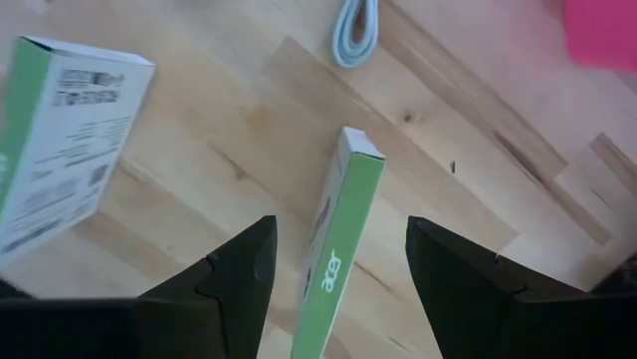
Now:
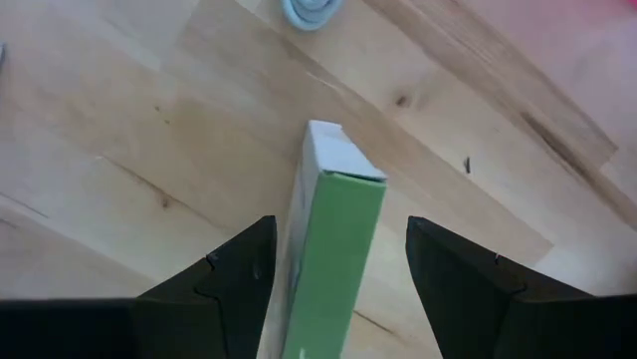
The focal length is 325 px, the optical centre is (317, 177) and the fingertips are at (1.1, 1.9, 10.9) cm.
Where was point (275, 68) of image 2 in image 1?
[324, 91]
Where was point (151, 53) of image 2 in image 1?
[243, 75]
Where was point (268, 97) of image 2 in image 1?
[317, 109]
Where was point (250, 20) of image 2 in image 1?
[310, 59]
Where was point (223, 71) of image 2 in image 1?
[290, 91]
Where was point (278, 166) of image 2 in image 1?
[318, 157]
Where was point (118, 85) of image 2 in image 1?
[221, 95]
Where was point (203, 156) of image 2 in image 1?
[270, 146]
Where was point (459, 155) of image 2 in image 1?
[447, 159]
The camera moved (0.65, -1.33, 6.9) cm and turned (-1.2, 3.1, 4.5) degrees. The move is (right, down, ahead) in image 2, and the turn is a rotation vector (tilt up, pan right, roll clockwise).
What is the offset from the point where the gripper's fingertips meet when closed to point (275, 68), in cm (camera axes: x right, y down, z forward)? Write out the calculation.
Same point in image 1: (324, 91)
Lens distortion: small
Corrected for the turn = (324, 91) rotated by (1.2, -3.1, -4.5) degrees = (299, 84)
Parallax in x = 299 − 275 = 24 px
Pixels from centre = 299 − 317 = -18 px
Depth = (focal length × move right − pixels from centre × move ahead) ÷ parallax = (325 × 0.65 − (-18) × 6.9) ÷ 24 = (211.25 − (-124.2)) ÷ 24 = 335.45 ÷ 24 = 14.0 cm
Right of the camera = (x − centre x) × depth ÷ focal length = (275 − 317) × 14.0 ÷ 325 = -1.8 cm
Down from the camera = (y − centre y) × depth ÷ focal length = (68 − 177) × 14.0 ÷ 325 = -4.7 cm
Offset = (right, down, depth) − fingertips = (-1.8, -4.7, 14.0) − (1.1, 1.9, 10.9) = (-2.9, -6.6, 3.1) cm
Between the fingers? no
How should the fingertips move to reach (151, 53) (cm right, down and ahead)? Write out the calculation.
Same point in image 1: (243, 75)
Lens distortion: small
Corrected for the turn = (243, 75) rotated by (1.2, -3.1, -4.5) degrees = (215, 73)
Parallax in x = 215 − 151 = 64 px
Pixels from centre = 215 − 317 = -102 px
Depth = (focal length × move right − pixels from centre × move ahead) ÷ parallax = (325 × 0.65 − (-102) × 6.9) ÷ 64 = (211.25 − (-703.8)) ÷ 64 = 915.05 ÷ 64 = 14.3 cm
Right of the camera = (x − centre x) × depth ÷ focal length = (151 − 317) × 14.3 ÷ 325 = -7.3 cm
Down from the camera = (y − centre y) × depth ÷ focal length = (53 − 177) × 14.3 ÷ 325 = -5.5 cm
Offset = (right, down, depth) − fingertips = (-7.3, -5.5, 14.3) − (1.1, 1.9, 10.9) = (-8.4, -7.4, 3.4) cm
Between the fingers? no
